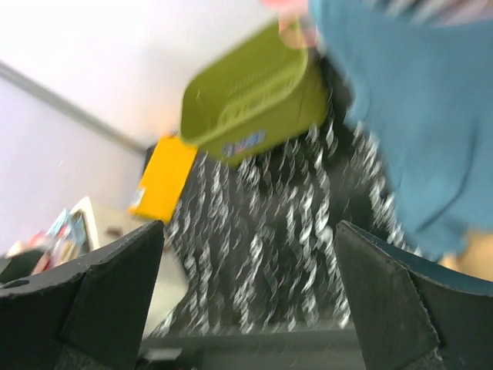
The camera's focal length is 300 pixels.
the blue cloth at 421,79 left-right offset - right by 18.2 cm
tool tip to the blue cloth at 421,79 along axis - 20.6 cm
